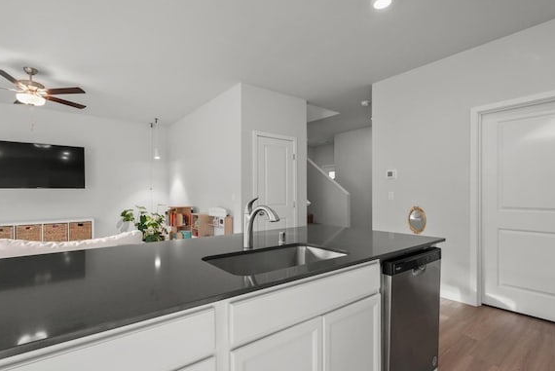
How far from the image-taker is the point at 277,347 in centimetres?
100

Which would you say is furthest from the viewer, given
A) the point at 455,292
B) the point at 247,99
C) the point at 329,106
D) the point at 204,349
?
the point at 329,106

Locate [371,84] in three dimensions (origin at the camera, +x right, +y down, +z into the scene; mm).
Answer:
(1336, -1440, 4054)

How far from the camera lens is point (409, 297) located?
4.87 ft

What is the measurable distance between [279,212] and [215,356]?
11.3ft

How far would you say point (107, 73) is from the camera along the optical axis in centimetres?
361

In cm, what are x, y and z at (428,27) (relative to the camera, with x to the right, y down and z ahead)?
(142, -148, 270)

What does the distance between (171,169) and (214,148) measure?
7.61ft

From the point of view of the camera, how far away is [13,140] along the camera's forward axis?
4957 millimetres

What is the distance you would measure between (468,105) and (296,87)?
7.07 ft

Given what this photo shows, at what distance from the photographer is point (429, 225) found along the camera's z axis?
3.39 metres

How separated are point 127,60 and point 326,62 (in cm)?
235

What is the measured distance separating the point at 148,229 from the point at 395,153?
395 centimetres

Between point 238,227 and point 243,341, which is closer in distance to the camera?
point 243,341

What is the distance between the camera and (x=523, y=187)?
2.79 m

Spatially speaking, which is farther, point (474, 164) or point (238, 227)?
point (238, 227)

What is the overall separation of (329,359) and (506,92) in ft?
10.2

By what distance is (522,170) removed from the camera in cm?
280

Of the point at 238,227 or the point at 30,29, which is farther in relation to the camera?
the point at 238,227

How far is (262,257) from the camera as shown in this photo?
154 centimetres

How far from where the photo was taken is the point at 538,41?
105 inches

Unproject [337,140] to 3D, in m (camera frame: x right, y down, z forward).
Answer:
(1.62, -1.21, 7.70)

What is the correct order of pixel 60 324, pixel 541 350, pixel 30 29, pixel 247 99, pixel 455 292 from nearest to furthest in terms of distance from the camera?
pixel 60 324 < pixel 541 350 < pixel 30 29 < pixel 455 292 < pixel 247 99
